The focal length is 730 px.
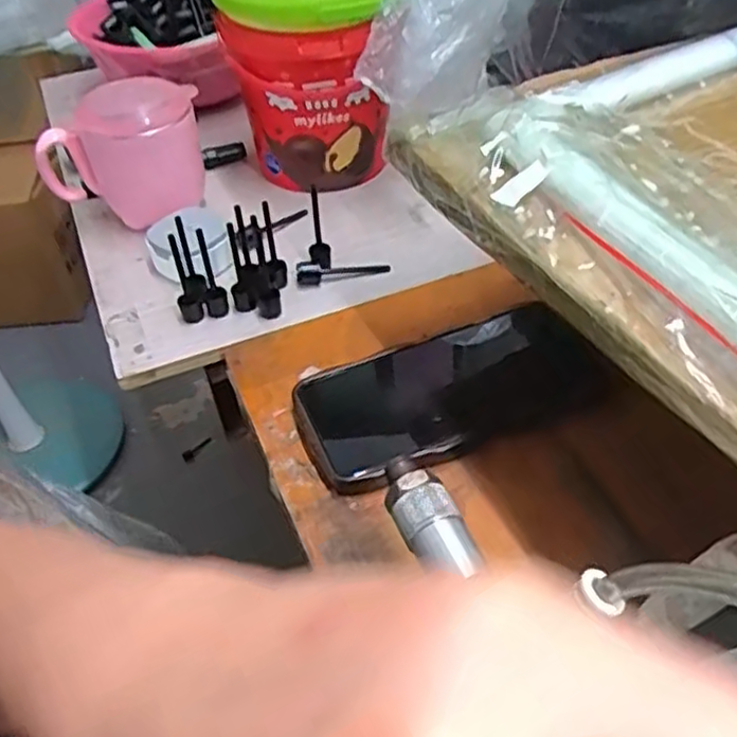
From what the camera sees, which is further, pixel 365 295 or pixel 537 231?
pixel 365 295

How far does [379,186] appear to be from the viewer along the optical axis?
58.1 cm

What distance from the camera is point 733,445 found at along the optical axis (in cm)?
21.8

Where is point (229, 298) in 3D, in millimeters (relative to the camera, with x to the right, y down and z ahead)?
(-90, -45, 471)

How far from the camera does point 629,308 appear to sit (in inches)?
10.00

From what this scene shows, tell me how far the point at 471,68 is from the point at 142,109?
0.24 metres

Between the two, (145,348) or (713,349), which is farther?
(145,348)

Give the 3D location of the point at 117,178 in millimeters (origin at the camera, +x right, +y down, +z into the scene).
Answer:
(-186, -141, 540)

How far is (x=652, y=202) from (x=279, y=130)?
33.0 centimetres

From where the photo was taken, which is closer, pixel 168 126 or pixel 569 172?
pixel 569 172

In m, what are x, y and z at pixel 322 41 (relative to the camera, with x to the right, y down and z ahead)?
(-0.031, -0.217, 0.483)

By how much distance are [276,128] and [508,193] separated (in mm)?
283

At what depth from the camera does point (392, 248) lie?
1.713ft

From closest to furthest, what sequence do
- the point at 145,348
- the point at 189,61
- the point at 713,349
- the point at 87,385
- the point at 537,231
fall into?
the point at 713,349 → the point at 537,231 → the point at 145,348 → the point at 189,61 → the point at 87,385

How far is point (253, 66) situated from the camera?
20.05 inches

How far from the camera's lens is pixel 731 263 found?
250mm

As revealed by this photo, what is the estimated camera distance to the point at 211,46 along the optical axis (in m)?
0.62

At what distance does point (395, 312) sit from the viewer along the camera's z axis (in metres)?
0.47

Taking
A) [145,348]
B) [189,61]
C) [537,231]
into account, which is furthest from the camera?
[189,61]

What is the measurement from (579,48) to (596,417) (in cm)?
24.0

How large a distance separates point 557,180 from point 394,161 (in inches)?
3.89

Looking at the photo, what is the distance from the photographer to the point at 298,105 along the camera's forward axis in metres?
0.52

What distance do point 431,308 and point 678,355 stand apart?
22.9 cm
